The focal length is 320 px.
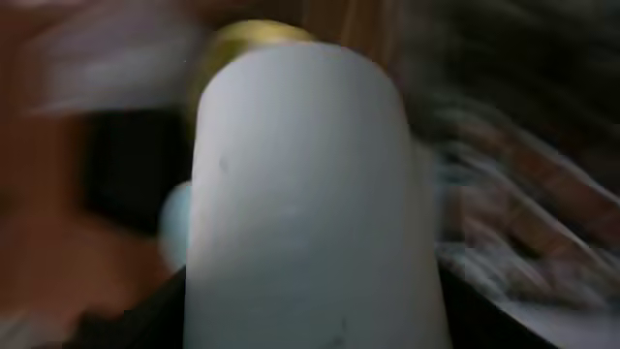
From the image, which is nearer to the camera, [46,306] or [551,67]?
[551,67]

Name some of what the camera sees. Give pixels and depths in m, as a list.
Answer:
- white cup (310, 194): 0.072 m

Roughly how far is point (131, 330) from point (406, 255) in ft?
0.21

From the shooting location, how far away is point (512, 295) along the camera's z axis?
0.25m

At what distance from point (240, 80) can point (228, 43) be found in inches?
14.72

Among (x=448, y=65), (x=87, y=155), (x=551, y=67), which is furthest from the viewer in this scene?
(x=87, y=155)

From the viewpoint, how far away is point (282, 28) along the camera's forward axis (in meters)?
0.38

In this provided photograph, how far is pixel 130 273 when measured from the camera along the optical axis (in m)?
0.51

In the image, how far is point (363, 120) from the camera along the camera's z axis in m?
0.08

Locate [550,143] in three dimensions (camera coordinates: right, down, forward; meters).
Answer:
(0.192, -0.023, 0.245)

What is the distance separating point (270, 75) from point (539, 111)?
0.26 metres

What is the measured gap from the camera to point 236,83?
87 mm

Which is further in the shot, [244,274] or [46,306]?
[46,306]

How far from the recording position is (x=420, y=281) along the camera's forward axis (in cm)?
7.5

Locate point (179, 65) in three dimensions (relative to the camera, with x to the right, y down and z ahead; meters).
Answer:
(-0.195, -0.165, 0.480)

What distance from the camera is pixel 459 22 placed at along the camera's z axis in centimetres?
28.4

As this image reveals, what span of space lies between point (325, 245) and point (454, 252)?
0.24 m

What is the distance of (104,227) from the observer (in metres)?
0.55
